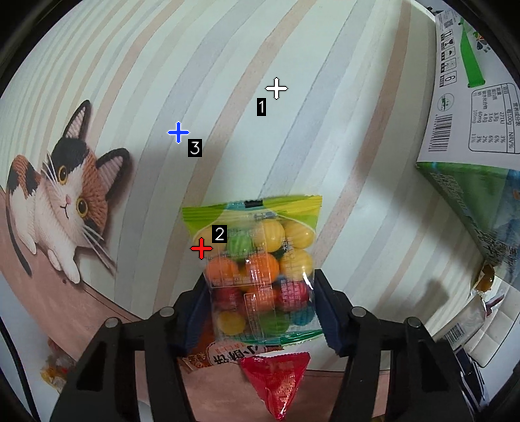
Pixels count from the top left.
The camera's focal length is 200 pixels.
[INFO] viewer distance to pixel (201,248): 96 mm
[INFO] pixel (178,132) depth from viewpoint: 108 mm
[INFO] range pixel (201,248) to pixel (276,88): 104 mm
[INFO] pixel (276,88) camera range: 104 mm
